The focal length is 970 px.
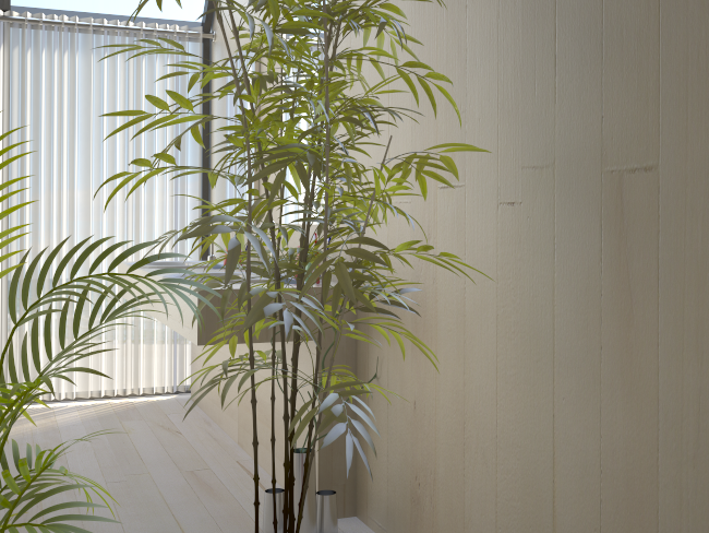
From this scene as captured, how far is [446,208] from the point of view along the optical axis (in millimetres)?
2585

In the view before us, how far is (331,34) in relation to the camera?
2.07m

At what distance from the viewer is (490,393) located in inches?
92.9

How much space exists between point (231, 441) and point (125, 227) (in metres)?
1.57

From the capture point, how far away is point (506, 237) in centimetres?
227

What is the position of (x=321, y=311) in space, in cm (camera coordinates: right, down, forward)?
(-6, 8, 185)

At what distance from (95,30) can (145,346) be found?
177 centimetres

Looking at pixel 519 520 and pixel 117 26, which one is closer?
pixel 519 520

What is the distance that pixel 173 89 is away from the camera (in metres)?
5.49

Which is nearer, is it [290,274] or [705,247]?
[705,247]

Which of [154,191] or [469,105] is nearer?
[469,105]

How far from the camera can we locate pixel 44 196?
5.35m

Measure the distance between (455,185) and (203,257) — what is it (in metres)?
3.38

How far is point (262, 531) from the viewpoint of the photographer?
10.4ft

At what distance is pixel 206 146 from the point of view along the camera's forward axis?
224 inches

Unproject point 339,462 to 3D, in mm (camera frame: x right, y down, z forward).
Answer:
(-46, 653, 3281)

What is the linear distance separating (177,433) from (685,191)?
11.3 ft

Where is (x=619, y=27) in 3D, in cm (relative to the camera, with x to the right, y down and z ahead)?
(51, -46, 182)

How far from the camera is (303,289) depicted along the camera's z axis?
1.78 metres

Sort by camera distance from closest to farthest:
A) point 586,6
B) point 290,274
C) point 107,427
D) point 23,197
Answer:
point 586,6 → point 290,274 → point 107,427 → point 23,197

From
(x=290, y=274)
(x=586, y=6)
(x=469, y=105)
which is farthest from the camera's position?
(x=469, y=105)

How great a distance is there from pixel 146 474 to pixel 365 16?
2.39 metres

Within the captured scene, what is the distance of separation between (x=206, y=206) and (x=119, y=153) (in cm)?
343
